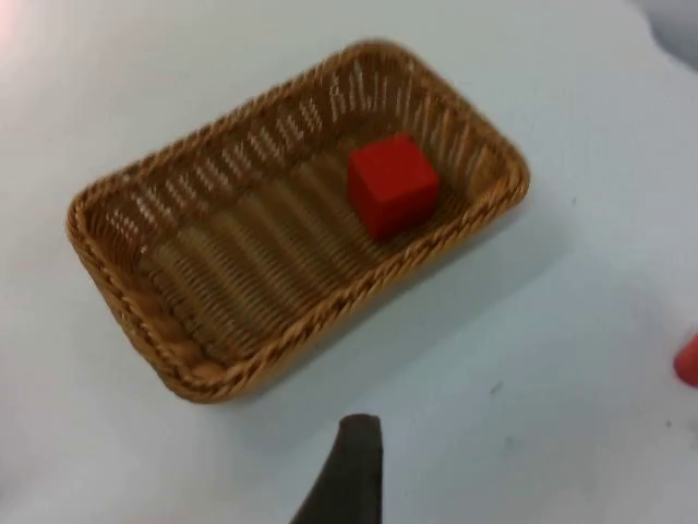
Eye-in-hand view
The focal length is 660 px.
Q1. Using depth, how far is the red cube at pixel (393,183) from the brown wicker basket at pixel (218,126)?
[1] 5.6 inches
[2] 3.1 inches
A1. [1]

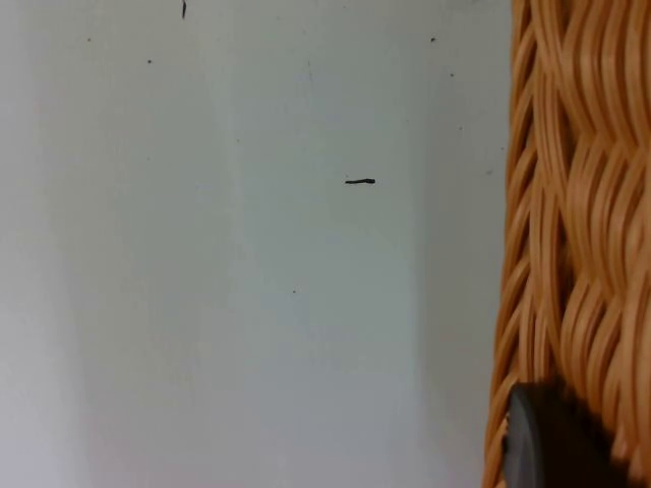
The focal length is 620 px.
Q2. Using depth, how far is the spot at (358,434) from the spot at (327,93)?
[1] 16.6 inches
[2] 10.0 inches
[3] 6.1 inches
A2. [3]

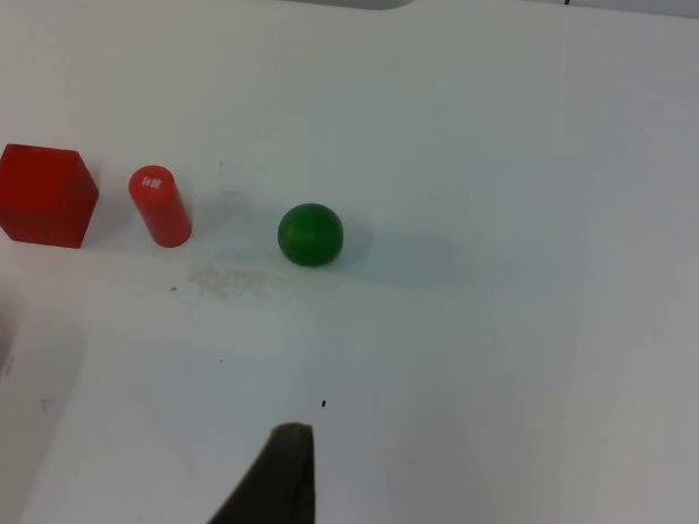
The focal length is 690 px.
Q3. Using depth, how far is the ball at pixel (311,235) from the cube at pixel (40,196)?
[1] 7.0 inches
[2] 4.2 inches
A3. [1]

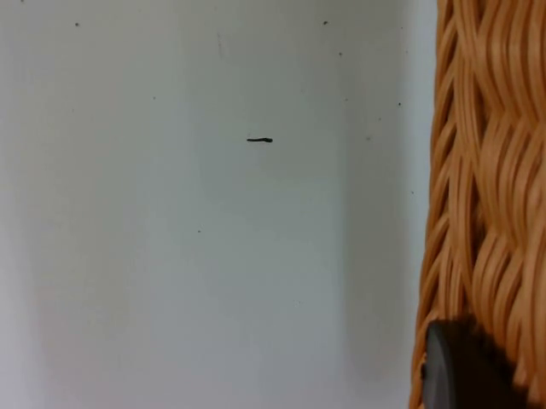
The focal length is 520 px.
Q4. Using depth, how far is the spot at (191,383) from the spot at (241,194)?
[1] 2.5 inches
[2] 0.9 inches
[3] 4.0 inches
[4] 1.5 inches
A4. [3]

